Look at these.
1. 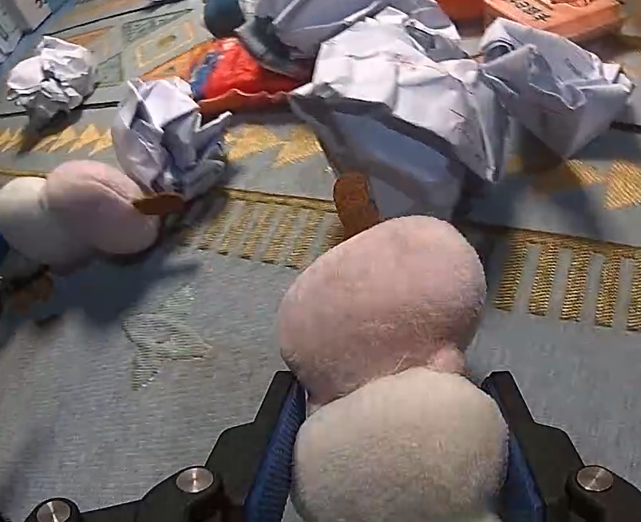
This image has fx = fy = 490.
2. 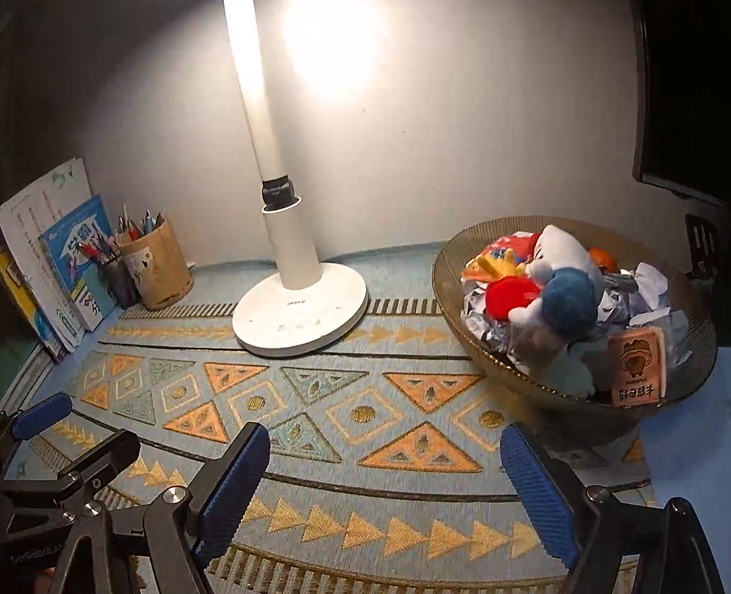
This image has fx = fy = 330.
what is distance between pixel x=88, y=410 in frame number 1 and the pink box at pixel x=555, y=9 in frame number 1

261 mm

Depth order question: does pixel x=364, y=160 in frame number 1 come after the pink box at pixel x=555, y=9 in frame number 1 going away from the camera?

nope

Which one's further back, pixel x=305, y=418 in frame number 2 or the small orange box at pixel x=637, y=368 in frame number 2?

pixel x=305, y=418 in frame number 2

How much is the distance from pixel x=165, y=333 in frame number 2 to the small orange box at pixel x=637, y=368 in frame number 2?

517 mm

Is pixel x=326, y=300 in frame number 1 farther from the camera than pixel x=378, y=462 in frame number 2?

nope

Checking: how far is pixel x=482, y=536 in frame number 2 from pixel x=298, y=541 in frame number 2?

119 mm

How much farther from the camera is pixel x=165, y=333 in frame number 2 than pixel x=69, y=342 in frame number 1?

196 mm

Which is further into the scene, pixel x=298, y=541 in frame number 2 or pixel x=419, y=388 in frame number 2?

pixel x=419, y=388 in frame number 2

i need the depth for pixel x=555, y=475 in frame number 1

74 mm

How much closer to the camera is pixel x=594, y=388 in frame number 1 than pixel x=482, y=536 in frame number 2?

31 mm

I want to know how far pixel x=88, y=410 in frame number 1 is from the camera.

170 mm

